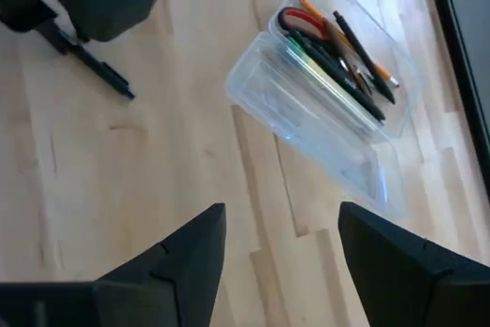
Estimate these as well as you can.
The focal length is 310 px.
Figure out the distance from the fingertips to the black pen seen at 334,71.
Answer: 0.313 m in a straight line.
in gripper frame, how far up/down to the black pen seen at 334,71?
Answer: The gripper should go 0.033 m up.
